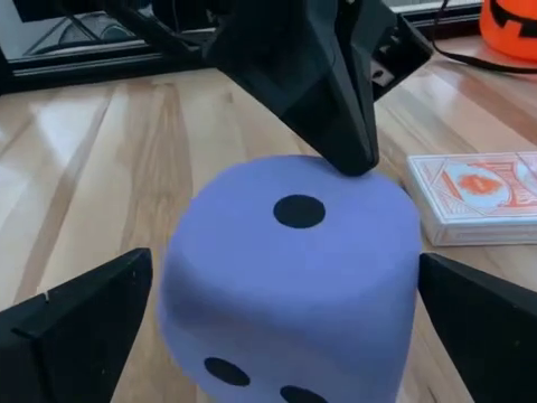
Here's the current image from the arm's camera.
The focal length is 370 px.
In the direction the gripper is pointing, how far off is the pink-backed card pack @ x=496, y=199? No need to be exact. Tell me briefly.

The pink-backed card pack @ x=496, y=199: 10 centimetres.

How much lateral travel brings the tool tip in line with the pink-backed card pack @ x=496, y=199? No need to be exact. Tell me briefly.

Maybe 13 centimetres to the right.

